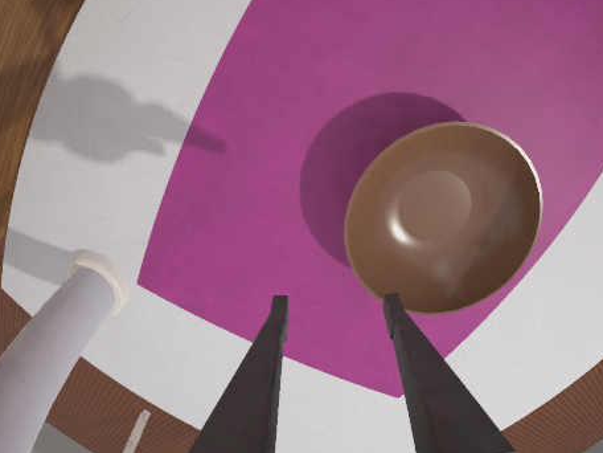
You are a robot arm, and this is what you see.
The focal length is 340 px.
> What depth would a depth sensor at the camera report for point (491, 262)?
It's about 30.9 cm away.
> Tell which is farther away: the bowl located at (443, 217) or point (372, 343).
Point (372, 343) is further.
> Find the distance between point (208, 278) and the camera.
The depth is 38.1 cm.
